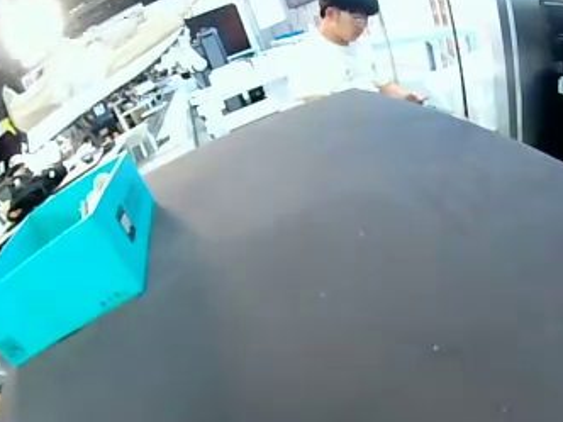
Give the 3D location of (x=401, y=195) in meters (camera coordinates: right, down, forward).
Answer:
(0.159, -0.025, 0.468)

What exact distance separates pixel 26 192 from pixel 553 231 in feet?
8.042

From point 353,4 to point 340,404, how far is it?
1.414 metres

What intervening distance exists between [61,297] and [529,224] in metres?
0.618

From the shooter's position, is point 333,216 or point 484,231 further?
point 333,216

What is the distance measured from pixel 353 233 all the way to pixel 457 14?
2.383 meters

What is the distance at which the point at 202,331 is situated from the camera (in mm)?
370

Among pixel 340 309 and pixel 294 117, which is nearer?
pixel 340 309

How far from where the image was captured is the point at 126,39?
43.1cm

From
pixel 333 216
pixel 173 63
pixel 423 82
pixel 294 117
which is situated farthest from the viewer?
pixel 173 63

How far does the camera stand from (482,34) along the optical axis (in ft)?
5.669

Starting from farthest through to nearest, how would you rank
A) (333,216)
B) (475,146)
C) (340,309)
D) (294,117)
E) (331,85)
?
(331,85)
(294,117)
(475,146)
(333,216)
(340,309)

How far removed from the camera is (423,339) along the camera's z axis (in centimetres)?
26.7

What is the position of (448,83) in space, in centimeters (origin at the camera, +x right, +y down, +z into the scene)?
(93.2, -80.1, 186.8)

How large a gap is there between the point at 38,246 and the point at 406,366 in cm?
81.0

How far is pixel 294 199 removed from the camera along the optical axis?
21.87 inches

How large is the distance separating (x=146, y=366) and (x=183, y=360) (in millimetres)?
51

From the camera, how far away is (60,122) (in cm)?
41.8

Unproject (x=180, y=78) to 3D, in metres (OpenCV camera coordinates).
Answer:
(-1.105, -1.484, 3.650)

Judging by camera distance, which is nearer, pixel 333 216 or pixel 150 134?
pixel 333 216

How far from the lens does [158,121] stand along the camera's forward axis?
3628 millimetres

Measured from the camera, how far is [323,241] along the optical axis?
1.429 ft

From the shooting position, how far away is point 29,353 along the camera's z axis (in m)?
0.451
